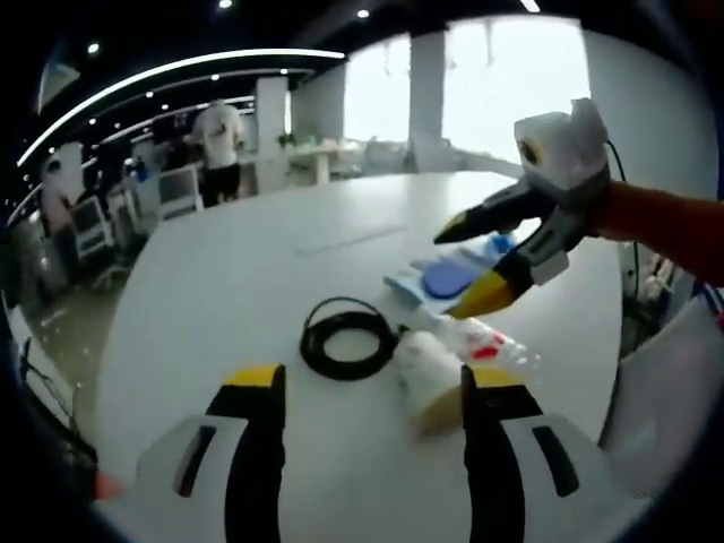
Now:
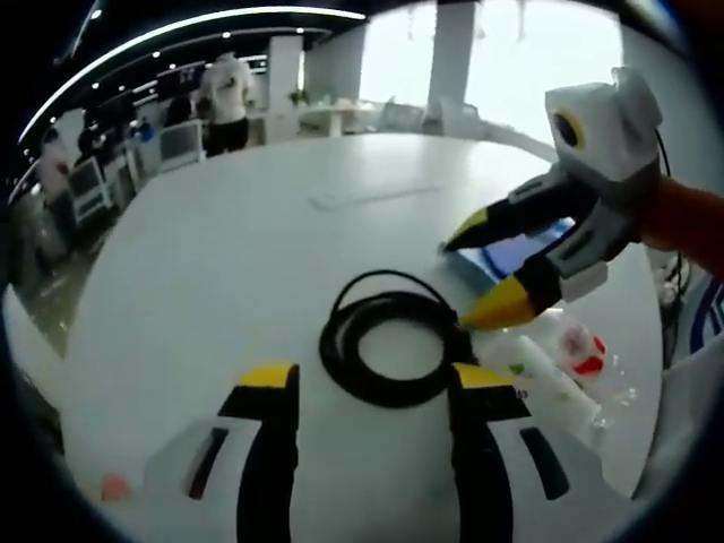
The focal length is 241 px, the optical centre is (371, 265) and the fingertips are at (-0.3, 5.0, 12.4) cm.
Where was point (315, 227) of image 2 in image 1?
[301, 269]
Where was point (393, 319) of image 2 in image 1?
[350, 332]
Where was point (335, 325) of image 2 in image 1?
[308, 337]
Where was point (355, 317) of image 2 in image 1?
[322, 330]
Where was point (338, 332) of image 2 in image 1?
[310, 342]
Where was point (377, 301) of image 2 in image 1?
[340, 319]
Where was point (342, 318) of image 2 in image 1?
[312, 332]
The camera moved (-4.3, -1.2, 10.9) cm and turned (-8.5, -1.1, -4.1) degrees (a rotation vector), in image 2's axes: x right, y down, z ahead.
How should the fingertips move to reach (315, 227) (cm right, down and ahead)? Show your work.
Match in image 1: (301, 269)
Lens distortion: small
Without the rotation = (301, 269) rotated by (8.5, 1.1, 4.1) degrees = (306, 228)
Disparity in x = 306 - 315 = -9 px, too small to triangulate
Depth by eye ≈ 30.9 cm
Right of the camera ≈ -7.5 cm
Down from the camera ≈ -5.0 cm
From the fingertips = (right, down, depth) - fingertips = (-7.5, -5.0, 30.9) - (-0.3, 5.0, 12.4) = (-7.2, -10.0, 18.5) cm
Would closing now pinch that exact spot? no
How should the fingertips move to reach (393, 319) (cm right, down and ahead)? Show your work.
Match in image 1: (350, 332)
Lens distortion: small
Without the rotation = (350, 332) rotated by (8.5, 1.1, 4.1) degrees = (352, 293)
Disparity in x = 352 - 393 = -41 px
Pixels from centre = 352 - 371 = -19 px
Depth = (focal length · move right - pixels from centre · move ahead) / disparity = (241 · (-4.3) - (-19) · 10.9) / (-41) = (-1036.3 - (-207.1)) / (-41) = -829.2 / (-41) = 20.2 cm
Right of the camera = (x - centre x) · depth / focal length = (393 - 371) · 20.2 / 241 = 1.8 cm
Down from the camera = (y - centre y) · depth / focal length = (319 - 265) · 20.2 / 241 = 4.5 cm
From the fingertips = (right, down, depth) - fingertips = (1.8, 4.5, 20.2) - (-0.3, 5.0, 12.4) = (2.1, -0.5, 7.8) cm
Would closing now pinch that exact spot? no
